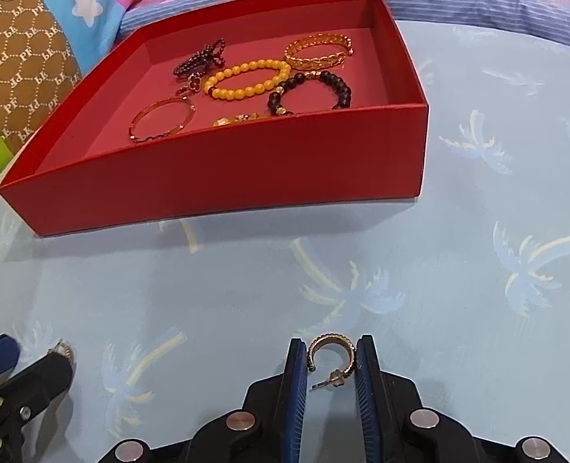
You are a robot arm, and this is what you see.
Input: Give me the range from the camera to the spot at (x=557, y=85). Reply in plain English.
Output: The camera is separated from the spot at (x=557, y=85) by 0.207 m.
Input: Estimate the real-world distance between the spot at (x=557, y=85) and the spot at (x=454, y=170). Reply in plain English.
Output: The segment joining the spot at (x=557, y=85) and the spot at (x=454, y=170) has a length of 0.152 m.
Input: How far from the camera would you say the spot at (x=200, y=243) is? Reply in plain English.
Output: From the lens, the spot at (x=200, y=243) is about 0.172 m away.
